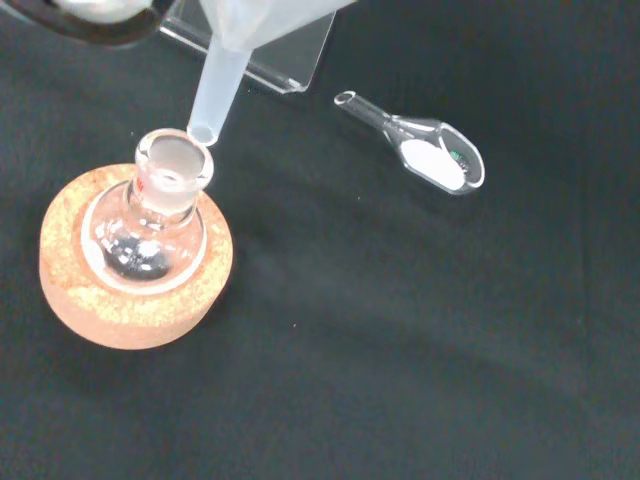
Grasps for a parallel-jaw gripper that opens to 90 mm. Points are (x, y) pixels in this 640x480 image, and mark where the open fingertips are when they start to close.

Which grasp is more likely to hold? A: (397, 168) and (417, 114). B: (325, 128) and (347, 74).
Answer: A

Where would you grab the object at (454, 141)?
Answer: [[401, 171], [420, 115]]

